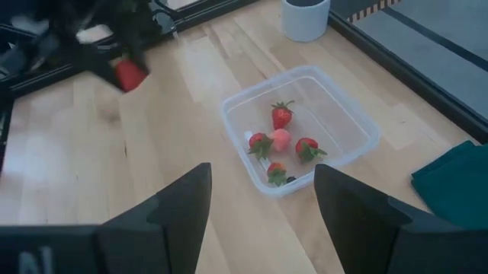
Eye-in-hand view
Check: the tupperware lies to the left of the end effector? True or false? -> false
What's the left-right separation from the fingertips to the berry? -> 0.139m left, more or less.
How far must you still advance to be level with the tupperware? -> Roughly 0.284m.
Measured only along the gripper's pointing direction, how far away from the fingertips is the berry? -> It's 0.193m.
